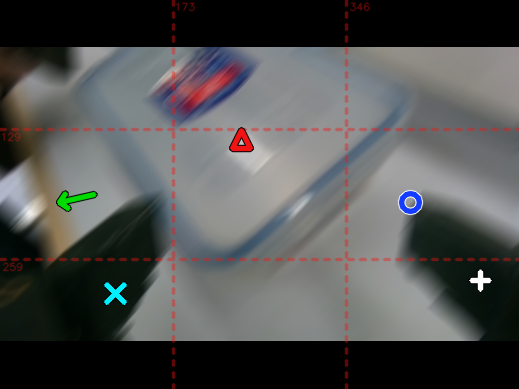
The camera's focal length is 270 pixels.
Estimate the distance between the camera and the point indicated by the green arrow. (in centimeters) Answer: approx. 23 centimeters
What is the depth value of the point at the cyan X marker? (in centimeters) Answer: approx. 6 centimeters
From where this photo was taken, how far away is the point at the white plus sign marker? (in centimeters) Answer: approx. 6 centimeters
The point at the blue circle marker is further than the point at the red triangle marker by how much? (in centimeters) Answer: approx. 4 centimeters
